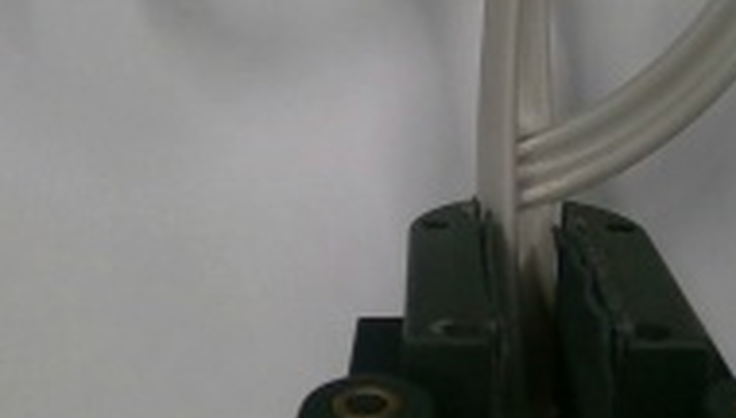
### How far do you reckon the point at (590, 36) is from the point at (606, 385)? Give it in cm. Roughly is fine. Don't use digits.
Eight centimetres

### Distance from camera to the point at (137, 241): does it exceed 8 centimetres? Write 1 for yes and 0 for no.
1

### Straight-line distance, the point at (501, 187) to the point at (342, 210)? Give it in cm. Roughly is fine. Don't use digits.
Four centimetres

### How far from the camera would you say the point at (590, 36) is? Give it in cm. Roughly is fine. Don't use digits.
Fourteen centimetres

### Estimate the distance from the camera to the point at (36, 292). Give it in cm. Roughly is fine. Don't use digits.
Fourteen centimetres

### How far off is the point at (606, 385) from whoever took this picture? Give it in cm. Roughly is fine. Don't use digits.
Seven centimetres

